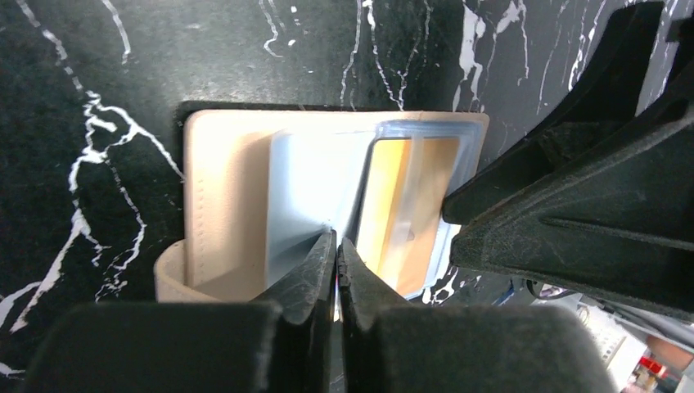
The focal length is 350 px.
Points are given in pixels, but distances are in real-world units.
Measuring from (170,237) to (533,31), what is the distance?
8.12 inches

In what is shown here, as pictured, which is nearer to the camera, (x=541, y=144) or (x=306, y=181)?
(x=306, y=181)

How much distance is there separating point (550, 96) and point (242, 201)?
0.730ft

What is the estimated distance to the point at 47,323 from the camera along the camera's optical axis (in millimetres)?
97

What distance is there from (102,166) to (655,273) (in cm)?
17.4

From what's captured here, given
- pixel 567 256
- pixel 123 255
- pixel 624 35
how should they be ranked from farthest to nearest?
pixel 624 35, pixel 567 256, pixel 123 255

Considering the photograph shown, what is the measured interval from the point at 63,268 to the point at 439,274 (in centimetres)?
19.0

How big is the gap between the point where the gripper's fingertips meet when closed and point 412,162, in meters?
0.051

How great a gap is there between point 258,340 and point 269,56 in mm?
94

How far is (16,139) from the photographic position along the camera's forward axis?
3.06 inches

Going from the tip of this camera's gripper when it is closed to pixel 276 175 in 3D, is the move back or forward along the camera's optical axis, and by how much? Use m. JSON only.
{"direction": "back", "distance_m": 0.032}

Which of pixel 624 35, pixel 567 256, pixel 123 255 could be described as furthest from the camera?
pixel 624 35

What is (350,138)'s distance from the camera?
133 millimetres

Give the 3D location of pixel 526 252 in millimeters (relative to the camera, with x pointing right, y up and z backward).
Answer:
(67, -19, -128)

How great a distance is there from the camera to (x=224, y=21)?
0.309 feet

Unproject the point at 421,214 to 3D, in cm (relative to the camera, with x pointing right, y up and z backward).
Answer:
(4.2, -0.7, -18.2)

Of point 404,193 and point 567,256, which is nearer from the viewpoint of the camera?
point 567,256

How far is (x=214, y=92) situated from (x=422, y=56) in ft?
0.291

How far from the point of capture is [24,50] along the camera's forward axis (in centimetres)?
7.3

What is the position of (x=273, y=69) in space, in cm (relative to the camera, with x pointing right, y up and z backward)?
(-2.1, 4.0, -10.8)

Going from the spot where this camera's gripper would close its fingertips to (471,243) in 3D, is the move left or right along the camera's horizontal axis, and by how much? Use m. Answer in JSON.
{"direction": "right", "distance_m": 0.051}

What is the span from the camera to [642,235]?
11.1cm

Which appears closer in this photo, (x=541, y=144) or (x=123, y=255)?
(x=123, y=255)

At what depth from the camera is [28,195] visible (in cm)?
8.3

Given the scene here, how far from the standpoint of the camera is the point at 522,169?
167 mm

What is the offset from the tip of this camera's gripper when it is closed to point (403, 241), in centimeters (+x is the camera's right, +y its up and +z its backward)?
(3.5, -0.3, -3.3)

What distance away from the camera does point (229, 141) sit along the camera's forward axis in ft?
0.348
